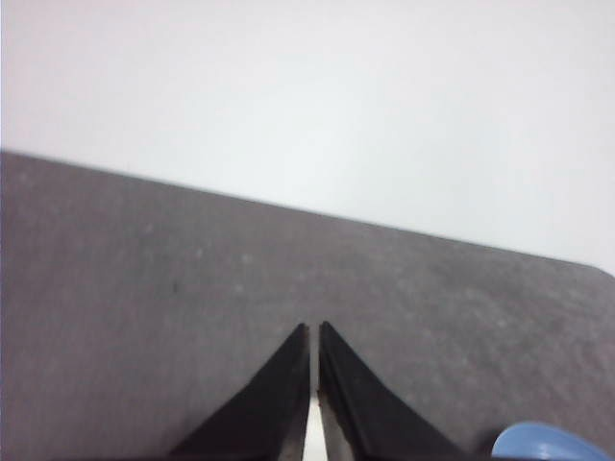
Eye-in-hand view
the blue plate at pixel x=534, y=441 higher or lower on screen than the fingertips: lower
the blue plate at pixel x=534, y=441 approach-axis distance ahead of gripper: 0.247 metres
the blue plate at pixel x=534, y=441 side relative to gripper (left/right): right
